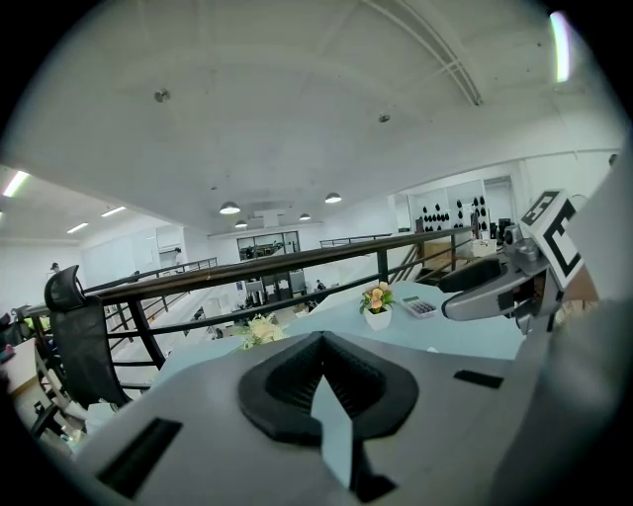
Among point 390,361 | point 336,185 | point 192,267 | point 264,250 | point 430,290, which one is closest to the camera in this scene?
point 390,361

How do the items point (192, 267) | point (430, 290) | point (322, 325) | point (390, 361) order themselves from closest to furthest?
point (390, 361)
point (322, 325)
point (430, 290)
point (192, 267)

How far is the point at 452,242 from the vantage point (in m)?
1.476

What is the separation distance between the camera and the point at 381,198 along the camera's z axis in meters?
4.278

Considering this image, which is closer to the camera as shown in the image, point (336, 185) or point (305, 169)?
point (305, 169)

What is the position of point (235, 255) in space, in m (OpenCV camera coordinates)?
(-3.549, -0.001, 5.873)

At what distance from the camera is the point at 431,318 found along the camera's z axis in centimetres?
41.2

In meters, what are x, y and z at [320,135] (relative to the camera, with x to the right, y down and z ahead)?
(0.039, -2.647, 2.768)

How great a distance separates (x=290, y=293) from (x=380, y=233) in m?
5.077

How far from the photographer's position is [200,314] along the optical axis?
4.885 m

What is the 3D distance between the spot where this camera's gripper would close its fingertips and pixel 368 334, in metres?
0.386

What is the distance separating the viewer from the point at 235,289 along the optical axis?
19.645 feet

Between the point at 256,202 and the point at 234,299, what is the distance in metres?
4.199

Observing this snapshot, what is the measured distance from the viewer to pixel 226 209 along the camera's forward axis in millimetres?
3125

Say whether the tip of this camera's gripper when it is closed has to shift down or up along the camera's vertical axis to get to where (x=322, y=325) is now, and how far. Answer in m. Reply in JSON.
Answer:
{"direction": "down", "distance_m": 0.200}

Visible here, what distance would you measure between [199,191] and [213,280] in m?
4.875

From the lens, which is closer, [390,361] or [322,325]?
[390,361]

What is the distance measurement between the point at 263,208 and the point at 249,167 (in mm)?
2355

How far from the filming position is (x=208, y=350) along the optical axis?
37.5 centimetres

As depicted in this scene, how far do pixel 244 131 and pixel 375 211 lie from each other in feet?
13.601

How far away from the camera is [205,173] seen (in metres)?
2.970

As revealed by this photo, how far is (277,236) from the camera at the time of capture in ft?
21.375

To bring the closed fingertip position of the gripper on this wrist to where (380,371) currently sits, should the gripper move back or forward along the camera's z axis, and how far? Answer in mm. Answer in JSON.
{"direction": "back", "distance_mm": 56}

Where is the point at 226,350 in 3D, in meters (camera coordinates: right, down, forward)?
(-0.293, 0.303, 0.382)

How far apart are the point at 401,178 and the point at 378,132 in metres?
1.217

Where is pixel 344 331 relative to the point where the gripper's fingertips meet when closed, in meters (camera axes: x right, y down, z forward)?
(0.075, 0.195, 0.342)
